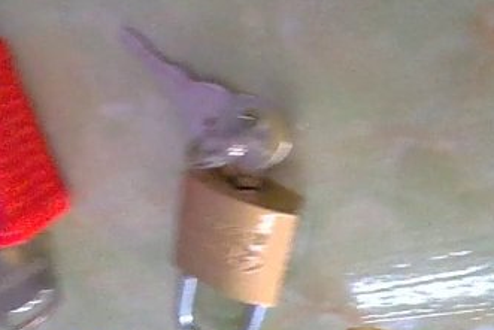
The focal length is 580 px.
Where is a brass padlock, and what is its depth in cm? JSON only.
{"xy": [238, 217], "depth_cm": 11.5}
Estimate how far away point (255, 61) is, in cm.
11.3
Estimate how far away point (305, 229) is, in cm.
12.2
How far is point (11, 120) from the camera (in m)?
0.133
